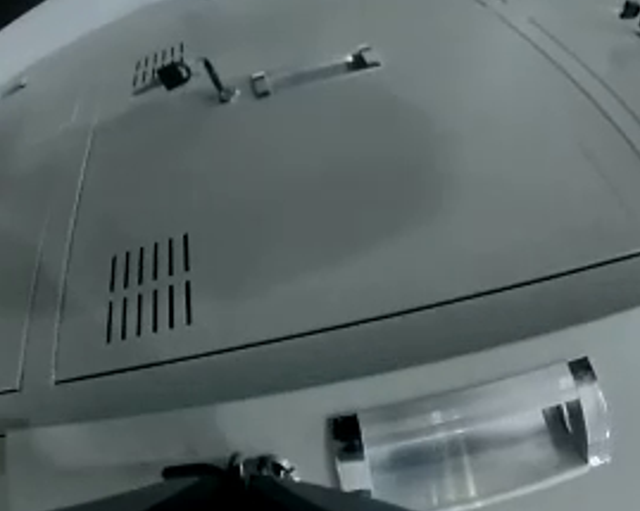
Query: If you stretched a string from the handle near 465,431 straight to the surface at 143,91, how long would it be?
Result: 15.5 inches
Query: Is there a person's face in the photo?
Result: No, there is no face in view.
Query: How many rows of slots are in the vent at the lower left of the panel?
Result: There are two rows of slots.
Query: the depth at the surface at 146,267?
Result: 8.7 inches
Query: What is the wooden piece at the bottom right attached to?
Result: It's clear and see-through, not wooden.
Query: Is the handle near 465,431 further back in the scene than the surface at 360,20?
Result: No
